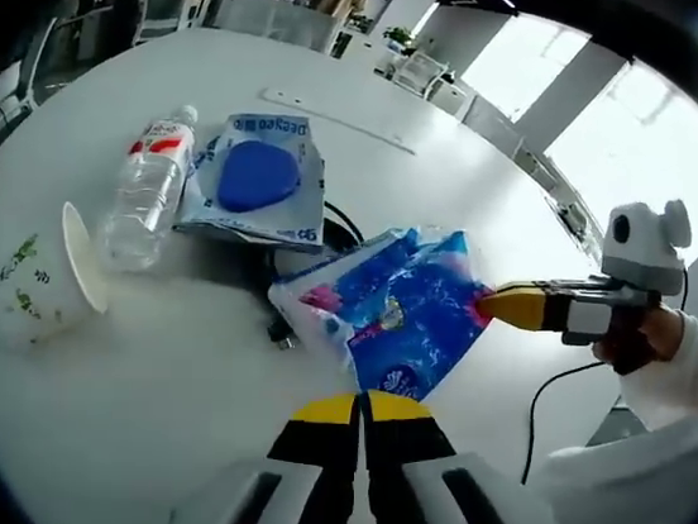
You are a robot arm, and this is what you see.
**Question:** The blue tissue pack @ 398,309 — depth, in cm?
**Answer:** approx. 14.8 centimetres

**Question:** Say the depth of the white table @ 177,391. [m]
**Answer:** approx. 0.120 metres

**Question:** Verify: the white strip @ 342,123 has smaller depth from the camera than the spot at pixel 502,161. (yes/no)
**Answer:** yes

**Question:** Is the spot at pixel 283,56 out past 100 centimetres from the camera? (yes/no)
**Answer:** no

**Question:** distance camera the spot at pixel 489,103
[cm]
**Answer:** approx. 282.0 centimetres

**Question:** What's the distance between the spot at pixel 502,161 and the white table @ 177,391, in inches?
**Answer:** approx. 47.1 inches

